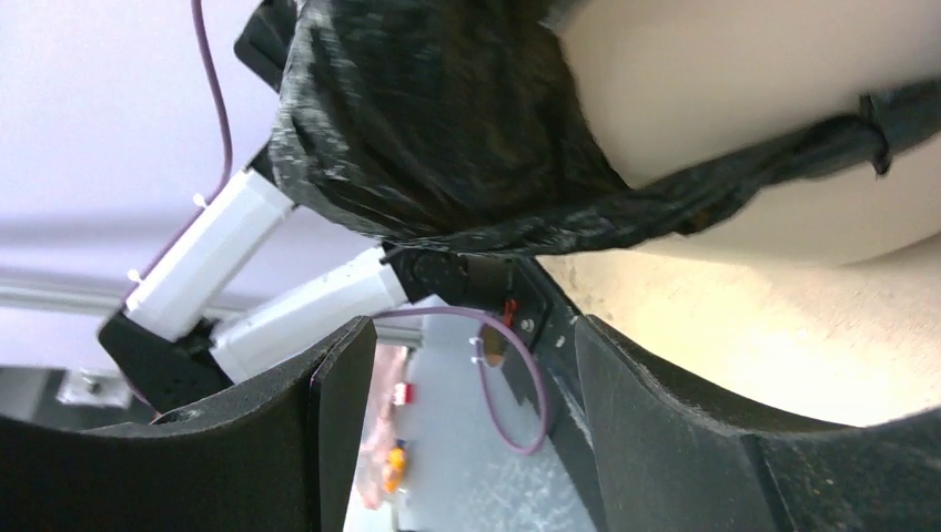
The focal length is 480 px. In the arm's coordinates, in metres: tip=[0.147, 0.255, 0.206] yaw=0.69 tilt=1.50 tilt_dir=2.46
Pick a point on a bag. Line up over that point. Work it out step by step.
Bag: pixel (433, 146)
Spot straight below the gripper: (893, 376)
Offset right in the image ≈ 0.053 m, after correcting for the viewing angle (in raw pixels, the point is left of the landing spot)
Offset up in the image ≈ 0.019 m
Image right, in the arm's axes = (cos(yaw), sin(yaw)) = (cos(0.69), sin(0.69)) = (0.771, 0.637)
Image up, in the arm's axes = (-sin(yaw), cos(yaw)) = (-0.637, 0.771)
Move = offset right × image right + offset up × image up = 0.053 × (0.771, 0.637) + 0.019 × (-0.637, 0.771) = (0.029, 0.048) m
New position = tip + move = (0.147, 0.255) + (0.029, 0.048) = (0.176, 0.303) m
Length of the move = √(0.029² + 0.048²) = 0.056 m
Lined up to begin with (within 0.02 m)? 0.056 ≥ 0.02, so no
